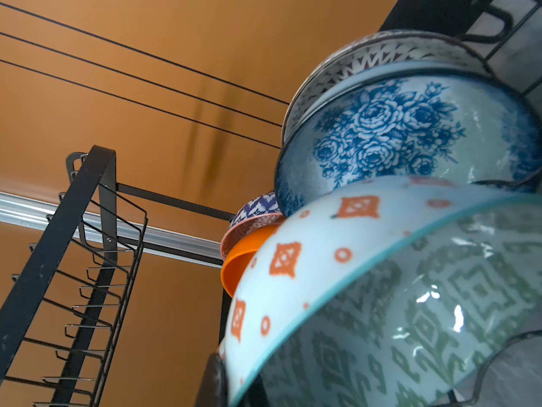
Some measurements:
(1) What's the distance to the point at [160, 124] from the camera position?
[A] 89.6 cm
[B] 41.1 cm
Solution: [B] 41.1 cm
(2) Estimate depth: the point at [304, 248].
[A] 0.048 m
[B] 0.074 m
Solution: [B] 0.074 m
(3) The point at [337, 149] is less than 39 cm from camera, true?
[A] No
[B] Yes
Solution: [B] Yes
